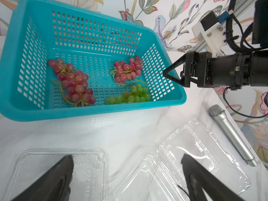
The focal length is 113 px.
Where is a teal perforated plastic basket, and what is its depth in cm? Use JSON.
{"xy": [90, 111], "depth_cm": 17.5}
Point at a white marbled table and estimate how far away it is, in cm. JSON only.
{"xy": [125, 132], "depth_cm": 29.1}
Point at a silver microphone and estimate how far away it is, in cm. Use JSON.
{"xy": [231, 135], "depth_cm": 42.5}
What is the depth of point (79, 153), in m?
0.232
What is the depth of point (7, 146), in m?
0.196
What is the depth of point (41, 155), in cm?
20.8
